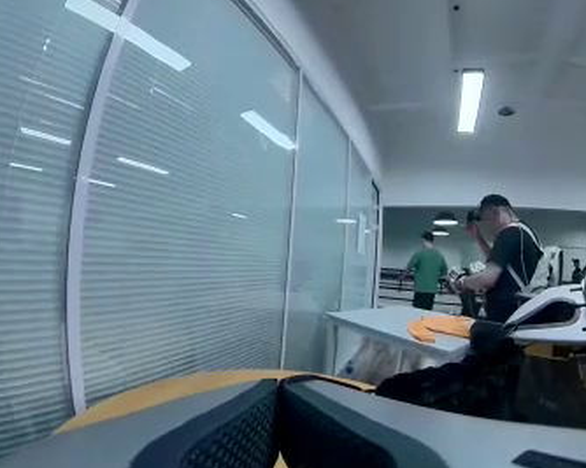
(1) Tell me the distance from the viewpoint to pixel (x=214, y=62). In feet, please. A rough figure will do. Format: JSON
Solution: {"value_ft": 3}
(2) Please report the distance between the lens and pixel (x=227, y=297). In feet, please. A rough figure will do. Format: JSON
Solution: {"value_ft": 3}
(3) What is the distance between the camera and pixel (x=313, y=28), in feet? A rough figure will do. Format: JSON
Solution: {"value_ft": 6}
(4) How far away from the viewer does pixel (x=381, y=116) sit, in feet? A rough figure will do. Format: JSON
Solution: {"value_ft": 12}
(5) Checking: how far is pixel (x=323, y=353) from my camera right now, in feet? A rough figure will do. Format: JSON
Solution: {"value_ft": 7}
